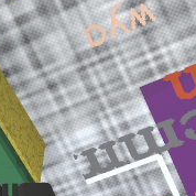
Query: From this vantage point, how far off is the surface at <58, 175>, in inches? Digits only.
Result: 8.6
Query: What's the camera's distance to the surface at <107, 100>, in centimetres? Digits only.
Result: 20.8
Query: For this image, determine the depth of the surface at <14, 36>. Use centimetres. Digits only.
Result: 19.9
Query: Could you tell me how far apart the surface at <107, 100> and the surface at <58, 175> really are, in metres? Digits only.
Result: 0.033
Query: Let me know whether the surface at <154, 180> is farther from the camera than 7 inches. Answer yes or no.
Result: Yes
